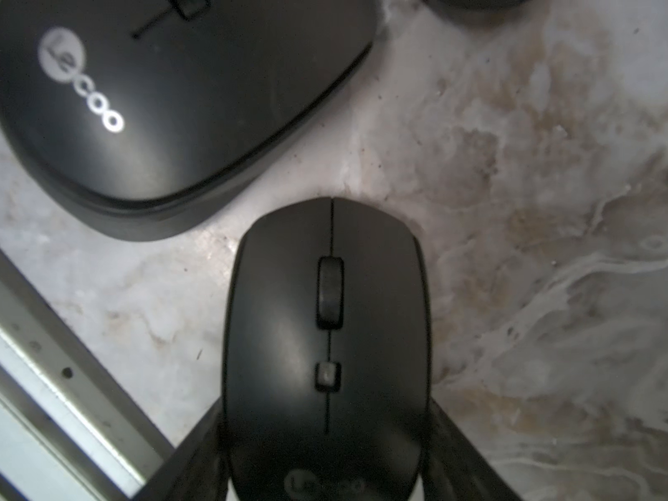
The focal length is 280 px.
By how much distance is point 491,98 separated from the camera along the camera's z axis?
0.089 metres

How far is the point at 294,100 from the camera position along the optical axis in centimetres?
6.5

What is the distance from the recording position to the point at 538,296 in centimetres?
10.0

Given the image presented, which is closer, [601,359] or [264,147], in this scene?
[264,147]

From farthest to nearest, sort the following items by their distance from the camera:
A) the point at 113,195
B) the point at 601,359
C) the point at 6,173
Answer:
the point at 601,359 > the point at 6,173 > the point at 113,195

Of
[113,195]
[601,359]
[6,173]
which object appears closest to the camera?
[113,195]

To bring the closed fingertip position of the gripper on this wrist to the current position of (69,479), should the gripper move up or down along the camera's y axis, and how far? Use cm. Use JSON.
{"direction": "down", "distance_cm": 2.9}

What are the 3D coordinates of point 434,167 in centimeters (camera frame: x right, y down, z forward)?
(3.2, -2.5, 9.1)

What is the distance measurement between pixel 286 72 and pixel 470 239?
7.3 centimetres

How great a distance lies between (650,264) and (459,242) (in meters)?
0.067

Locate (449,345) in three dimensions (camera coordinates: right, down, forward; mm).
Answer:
(41, 31, 101)

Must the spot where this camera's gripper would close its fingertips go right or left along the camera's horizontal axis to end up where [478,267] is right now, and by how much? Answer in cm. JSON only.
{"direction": "right", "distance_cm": 5.1}

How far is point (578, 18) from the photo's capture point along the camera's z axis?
0.284 ft

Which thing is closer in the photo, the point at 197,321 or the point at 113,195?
the point at 113,195

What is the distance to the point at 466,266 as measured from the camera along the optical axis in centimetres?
9.7

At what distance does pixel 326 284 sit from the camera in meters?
0.073

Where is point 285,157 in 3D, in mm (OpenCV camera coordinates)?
(-15, -27, 88)

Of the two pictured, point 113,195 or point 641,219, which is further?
point 641,219

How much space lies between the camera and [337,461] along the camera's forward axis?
0.234ft

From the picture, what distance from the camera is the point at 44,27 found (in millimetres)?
53

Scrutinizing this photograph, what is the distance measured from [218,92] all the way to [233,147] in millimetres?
10

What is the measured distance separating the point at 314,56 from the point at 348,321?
0.198 ft

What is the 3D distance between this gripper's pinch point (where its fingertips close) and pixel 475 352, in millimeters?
56

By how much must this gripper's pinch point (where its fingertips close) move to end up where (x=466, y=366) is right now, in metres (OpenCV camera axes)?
(0.050, -0.011, 0.007)

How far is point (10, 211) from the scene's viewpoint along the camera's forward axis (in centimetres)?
8.5

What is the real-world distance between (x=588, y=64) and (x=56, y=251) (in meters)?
0.177

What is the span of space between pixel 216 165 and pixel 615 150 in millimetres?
122
